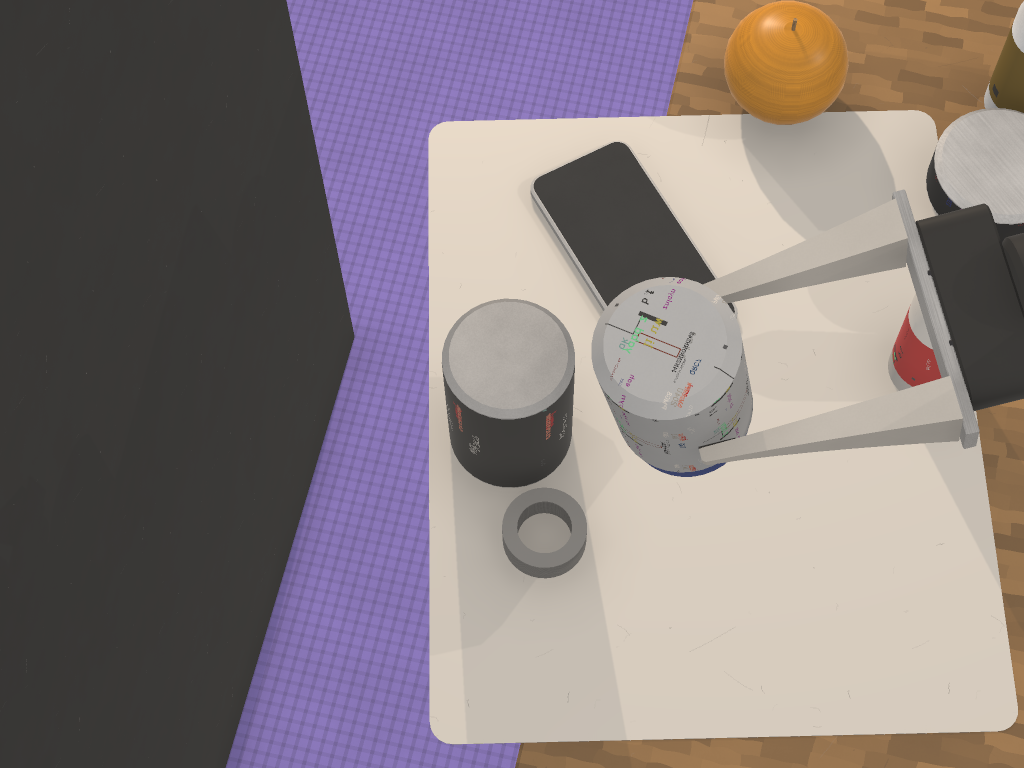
**Looking at this photo, what's the depth of the jar at (673, 372) (centimeters)? A rough figure will do.**
76

**Estimate the distance from the camera to the phone at (616, 223). (in centimeters) A rough figure will do.**
115

**Estimate the camera's range to the can at (509, 391). (in centimeters) A rough figure will do.**
99

**is the point at (791, 9) closer than 300 cm to the camera
(Y/N)**
Y

**I want to know how far the point at (791, 9) is from the phone at (616, 223). (in centimeters) A rough figure will do.**
17

**Which one is farther, camera-wise: the point at (458, 96) or the point at (454, 431)?**
point at (458, 96)

